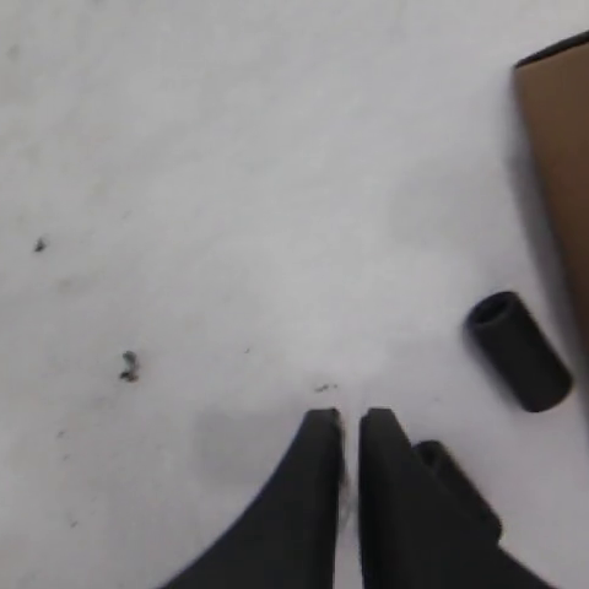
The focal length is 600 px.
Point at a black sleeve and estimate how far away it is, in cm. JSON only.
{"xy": [517, 349], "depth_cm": 17.8}
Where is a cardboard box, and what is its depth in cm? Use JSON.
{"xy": [587, 244], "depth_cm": 17.5}
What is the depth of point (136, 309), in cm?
16.6
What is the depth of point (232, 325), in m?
0.174
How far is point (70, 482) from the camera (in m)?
0.171
